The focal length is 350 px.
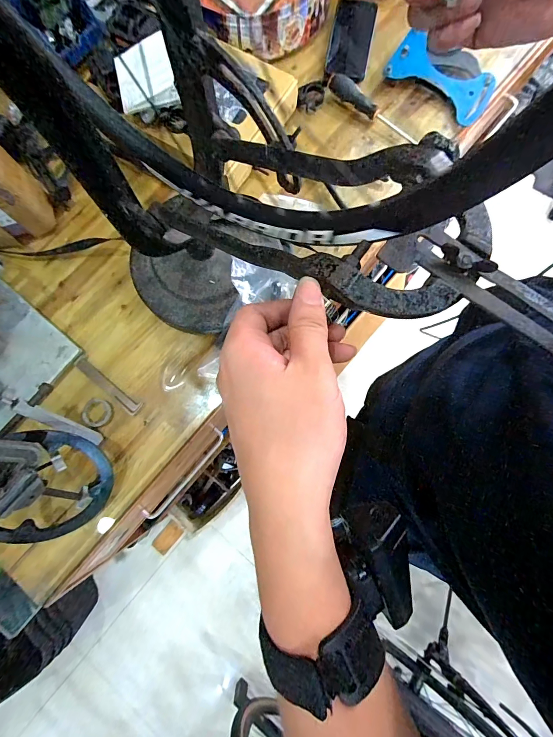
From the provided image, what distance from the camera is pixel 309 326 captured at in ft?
0.625

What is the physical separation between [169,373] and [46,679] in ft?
5.055

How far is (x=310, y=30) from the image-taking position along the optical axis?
659 millimetres

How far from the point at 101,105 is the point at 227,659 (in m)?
1.568

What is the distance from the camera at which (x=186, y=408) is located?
0.565m

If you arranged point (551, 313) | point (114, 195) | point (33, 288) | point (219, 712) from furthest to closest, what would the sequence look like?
point (219, 712), point (33, 288), point (114, 195), point (551, 313)

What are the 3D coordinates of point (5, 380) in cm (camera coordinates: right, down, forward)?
(-44.2, 2.0, 56.9)

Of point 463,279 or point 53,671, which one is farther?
point 53,671

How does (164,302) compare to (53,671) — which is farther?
(53,671)

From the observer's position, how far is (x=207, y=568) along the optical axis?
1318mm

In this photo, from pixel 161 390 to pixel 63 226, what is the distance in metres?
0.353

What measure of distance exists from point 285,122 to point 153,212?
0.447m

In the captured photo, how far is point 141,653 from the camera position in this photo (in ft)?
4.052

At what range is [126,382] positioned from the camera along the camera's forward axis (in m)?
0.573

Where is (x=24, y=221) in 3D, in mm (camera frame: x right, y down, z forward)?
(-420, -245, 582)

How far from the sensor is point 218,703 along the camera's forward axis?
3.861ft

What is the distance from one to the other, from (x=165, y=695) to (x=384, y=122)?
1.754 meters

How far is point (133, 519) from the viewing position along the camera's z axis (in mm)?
636

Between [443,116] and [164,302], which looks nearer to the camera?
[164,302]

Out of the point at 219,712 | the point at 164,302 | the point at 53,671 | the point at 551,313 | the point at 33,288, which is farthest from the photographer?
the point at 53,671

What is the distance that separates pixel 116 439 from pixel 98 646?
121.9cm

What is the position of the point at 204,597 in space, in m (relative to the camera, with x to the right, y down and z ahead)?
(-0.268, 0.853, 1.297)

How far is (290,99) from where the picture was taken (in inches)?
24.56
